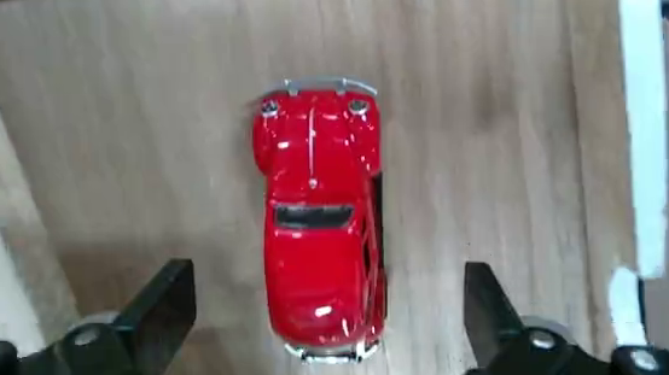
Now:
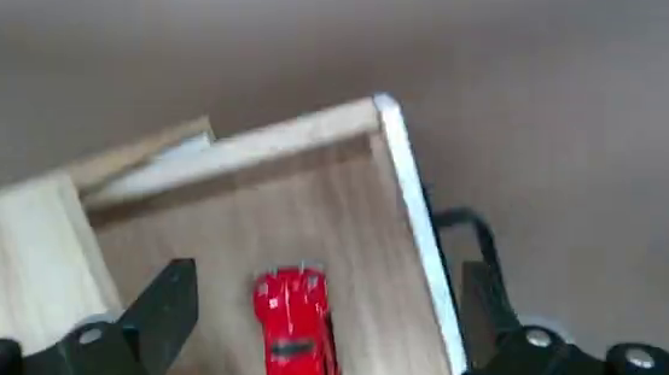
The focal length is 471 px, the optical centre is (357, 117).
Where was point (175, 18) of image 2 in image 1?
out of view
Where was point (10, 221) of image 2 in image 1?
out of view
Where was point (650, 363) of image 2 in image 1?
on the gripper
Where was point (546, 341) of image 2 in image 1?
on the gripper
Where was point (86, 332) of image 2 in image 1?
on the gripper
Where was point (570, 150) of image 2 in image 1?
out of view
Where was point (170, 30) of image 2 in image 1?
out of view
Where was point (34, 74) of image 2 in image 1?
out of view
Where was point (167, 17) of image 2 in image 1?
out of view
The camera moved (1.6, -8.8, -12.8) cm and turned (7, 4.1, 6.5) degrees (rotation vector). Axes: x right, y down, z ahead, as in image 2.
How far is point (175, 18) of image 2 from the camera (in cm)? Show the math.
In image 1: out of view, so can't triangulate
Estimated depth: about 40.9 cm
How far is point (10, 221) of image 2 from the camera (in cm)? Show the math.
In image 1: out of view, so can't triangulate
Estimated depth: about 21.5 cm
